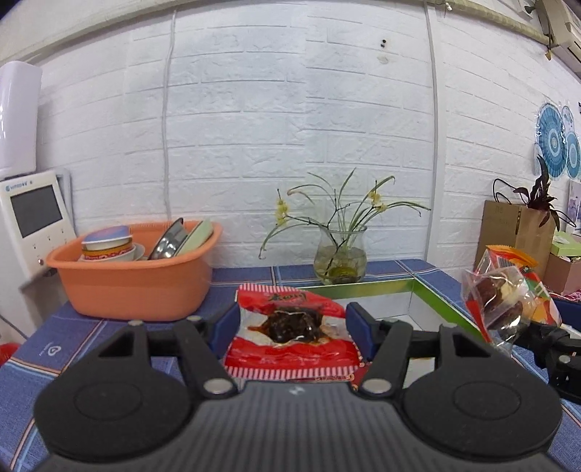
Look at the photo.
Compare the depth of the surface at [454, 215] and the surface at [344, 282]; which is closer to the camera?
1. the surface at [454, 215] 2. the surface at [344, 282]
2
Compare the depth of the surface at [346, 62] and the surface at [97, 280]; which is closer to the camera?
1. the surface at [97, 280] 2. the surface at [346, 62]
1
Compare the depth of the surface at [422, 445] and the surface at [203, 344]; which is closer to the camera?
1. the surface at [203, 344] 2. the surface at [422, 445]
2
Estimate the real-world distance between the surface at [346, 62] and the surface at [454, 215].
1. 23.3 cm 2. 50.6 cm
2
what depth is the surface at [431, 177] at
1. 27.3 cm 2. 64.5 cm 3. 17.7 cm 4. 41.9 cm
2
